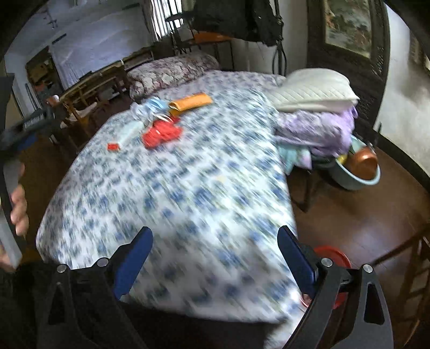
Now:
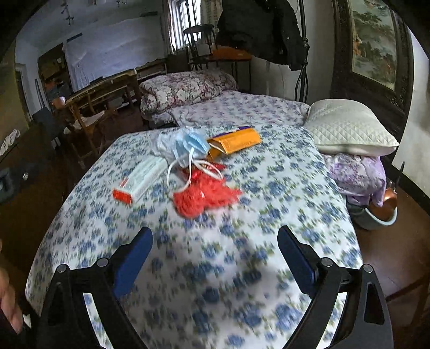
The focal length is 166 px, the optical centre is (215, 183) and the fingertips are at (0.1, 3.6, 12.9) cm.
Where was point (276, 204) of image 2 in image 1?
[209, 135]
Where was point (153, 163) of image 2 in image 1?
[134, 124]
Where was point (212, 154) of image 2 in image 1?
[173, 113]
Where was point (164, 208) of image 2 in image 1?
[138, 148]
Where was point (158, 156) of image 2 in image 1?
[137, 120]
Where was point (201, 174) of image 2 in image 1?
[158, 120]
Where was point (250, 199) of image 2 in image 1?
[193, 135]
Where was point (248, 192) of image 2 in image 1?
[192, 131]
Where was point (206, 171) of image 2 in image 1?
[160, 118]
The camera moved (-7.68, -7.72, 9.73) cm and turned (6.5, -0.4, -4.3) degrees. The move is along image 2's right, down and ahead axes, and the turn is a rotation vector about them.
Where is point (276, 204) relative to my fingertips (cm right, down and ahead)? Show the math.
In image 1: (209, 135)
Lens distortion: small
Without the rotation = (209, 135) rotated by (-6.5, 0.4, 4.3) degrees = (213, 155)
Shift in x = 213 - 276 = -63 px
Pixels from centre = 213 - 215 = -2 px
Depth = (focal length * move right - pixels from centre * move ahead) / shift = (166 * (-7.68) - (-2) * 9.73) / (-63) = (-1274.88 - (-19.46)) / (-63) = -1255.42 / (-63) = 19.9 cm
Right of the camera: about 7.5 cm
Down from the camera: about 2.7 cm
From the fingertips = (right, down, depth) - fingertips = (7.5, 2.7, 19.9) - (0.1, 3.6, 12.9) = (7.4, -0.9, 7.0) cm
If I closed now, would that point be between the fingertips? no
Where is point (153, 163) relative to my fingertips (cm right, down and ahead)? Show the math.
In image 1: (134, 124)
Lens distortion: too large to triangulate
Estimated depth: about 24.7 cm
Right of the camera: about -9.8 cm
Down from the camera: about -3.2 cm
From the fingertips = (right, down, depth) - fingertips = (-9.8, -3.2, 24.7) - (0.1, 3.6, 12.9) = (-9.9, -6.8, 11.8) cm
If I closed now, would that point be between the fingertips? no
